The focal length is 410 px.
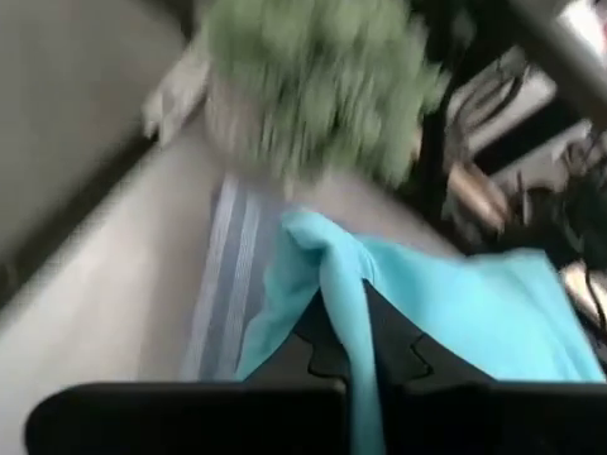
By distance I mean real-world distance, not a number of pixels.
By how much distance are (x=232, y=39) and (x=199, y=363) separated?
166mm

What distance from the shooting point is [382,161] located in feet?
0.81

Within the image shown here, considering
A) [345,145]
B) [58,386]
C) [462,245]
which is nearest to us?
[58,386]

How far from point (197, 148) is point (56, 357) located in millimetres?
142

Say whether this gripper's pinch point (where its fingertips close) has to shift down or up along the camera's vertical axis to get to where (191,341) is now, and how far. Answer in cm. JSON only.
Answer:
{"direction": "down", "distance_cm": 3.8}

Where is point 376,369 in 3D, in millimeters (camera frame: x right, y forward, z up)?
(12, 69, -24)

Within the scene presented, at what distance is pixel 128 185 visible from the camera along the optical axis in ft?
0.73

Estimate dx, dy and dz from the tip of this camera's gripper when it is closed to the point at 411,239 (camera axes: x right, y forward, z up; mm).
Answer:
(82, 241, 9)

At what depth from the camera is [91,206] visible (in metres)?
0.20

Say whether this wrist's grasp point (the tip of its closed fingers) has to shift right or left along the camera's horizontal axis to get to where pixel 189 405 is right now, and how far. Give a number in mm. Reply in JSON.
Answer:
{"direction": "left", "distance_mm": 20}

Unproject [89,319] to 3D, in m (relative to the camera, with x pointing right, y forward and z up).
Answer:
(-0.096, 0.183, -0.041)

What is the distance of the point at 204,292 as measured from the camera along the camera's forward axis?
0.718 ft

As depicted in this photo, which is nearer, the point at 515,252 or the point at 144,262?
the point at 144,262

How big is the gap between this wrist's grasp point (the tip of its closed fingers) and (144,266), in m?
0.13

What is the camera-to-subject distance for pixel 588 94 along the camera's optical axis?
698 millimetres

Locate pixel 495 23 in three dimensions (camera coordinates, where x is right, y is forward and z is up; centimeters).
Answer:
(30.1, 64.0, 32.1)

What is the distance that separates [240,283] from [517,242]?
31.8 centimetres

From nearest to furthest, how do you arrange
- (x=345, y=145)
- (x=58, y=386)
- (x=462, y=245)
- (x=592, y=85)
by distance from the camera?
(x=58, y=386) < (x=345, y=145) < (x=462, y=245) < (x=592, y=85)

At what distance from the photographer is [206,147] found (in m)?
0.26

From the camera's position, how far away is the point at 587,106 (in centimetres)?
71.6

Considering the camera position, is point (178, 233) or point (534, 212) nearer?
point (178, 233)

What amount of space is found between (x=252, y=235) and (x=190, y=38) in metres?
0.16

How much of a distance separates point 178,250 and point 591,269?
388 mm

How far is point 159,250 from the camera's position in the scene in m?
0.22

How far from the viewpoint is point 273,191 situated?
10.92 inches

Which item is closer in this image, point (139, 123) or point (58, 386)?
point (58, 386)

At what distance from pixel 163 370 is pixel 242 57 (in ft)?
0.54
